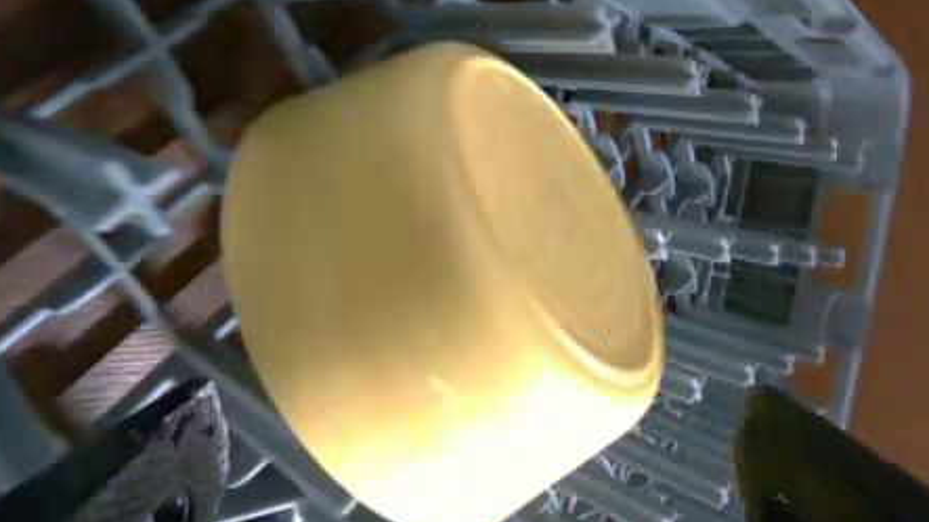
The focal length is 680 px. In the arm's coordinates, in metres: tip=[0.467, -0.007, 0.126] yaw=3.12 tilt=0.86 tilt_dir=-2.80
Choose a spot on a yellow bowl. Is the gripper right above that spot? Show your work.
Yellow bowl: at (445, 286)
Going straight down, the gripper lands at: (277, 325)
Error right in the picture ≈ 0.021 m
Error up in the picture ≈ 0.007 m
Picture right, in the arm's axes = (cos(yaw), sin(yaw)) = (cos(3.12), sin(3.12)) = (-1.000, 0.022)
Picture up, in the arm's axes = (-sin(yaw), cos(yaw)) = (-0.022, -1.000)
Move = error right * picture right + error up * picture up = 0.021 * (-1.000, 0.022) + 0.007 * (-0.022, -1.000) = (-0.021, -0.007) m
Goal = tip + move = (0.467, -0.007) + (-0.021, -0.007) = (0.446, -0.014) m
Length of the move = sqrt((-0.021)^2 + (-0.007)^2) = 0.022 m
Lined up (within 0.02 m)? 0.022 >= 0.02, so no
